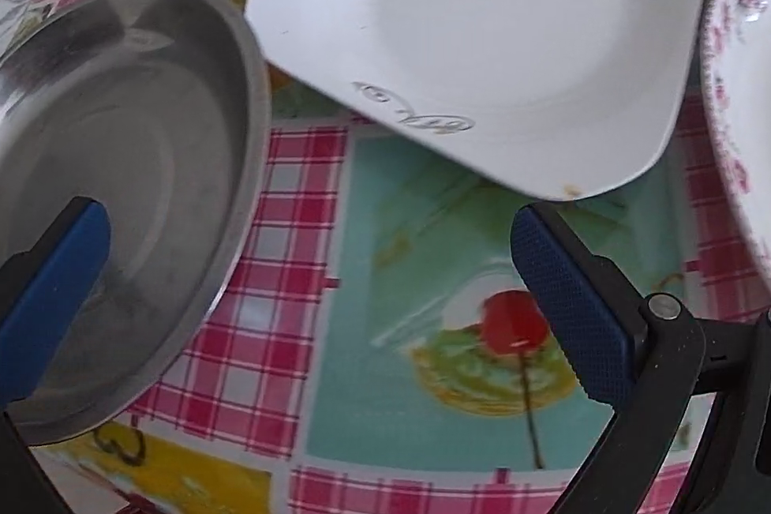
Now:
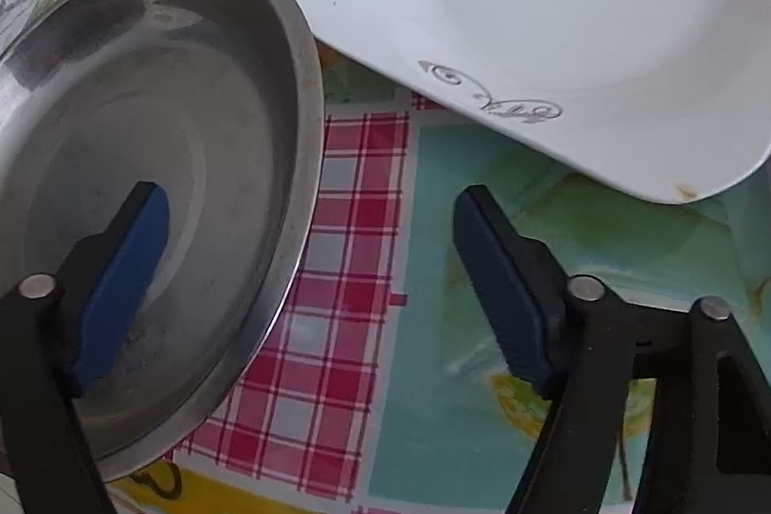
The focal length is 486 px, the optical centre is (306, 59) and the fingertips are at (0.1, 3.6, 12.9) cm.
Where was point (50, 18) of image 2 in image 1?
[35, 38]
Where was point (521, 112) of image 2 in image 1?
[435, 125]
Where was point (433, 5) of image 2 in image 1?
[374, 34]
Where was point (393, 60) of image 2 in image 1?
[331, 81]
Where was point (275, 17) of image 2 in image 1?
[234, 43]
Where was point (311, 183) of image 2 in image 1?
[254, 186]
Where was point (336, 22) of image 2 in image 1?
[286, 48]
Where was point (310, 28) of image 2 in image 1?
[263, 54]
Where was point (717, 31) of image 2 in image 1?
[627, 57]
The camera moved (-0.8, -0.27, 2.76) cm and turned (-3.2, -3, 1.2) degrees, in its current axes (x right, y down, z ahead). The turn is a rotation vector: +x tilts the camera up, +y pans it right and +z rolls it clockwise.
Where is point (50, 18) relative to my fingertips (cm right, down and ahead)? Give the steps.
Same point in image 1: (35, 38)
Lens distortion: too large to triangulate
Depth by eye ≈ 24.5 cm
Right of the camera ≈ -14.3 cm
Down from the camera ≈ -2.3 cm
Offset = (right, down, depth) − fingertips = (-14.3, -2.3, 24.5) − (0.1, 3.6, 12.9) = (-14.4, -5.9, 11.6) cm
Between the fingers? no
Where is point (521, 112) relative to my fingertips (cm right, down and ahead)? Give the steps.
Same point in image 1: (435, 125)
Lens distortion: too large to triangulate
Depth by eye ≈ 11.9 cm
Right of the camera ≈ 5.7 cm
Down from the camera ≈ 1.4 cm
Offset = (right, down, depth) − fingertips = (5.7, 1.4, 11.9) − (0.1, 3.6, 12.9) = (5.6, -2.2, -1.0) cm
Between the fingers? no
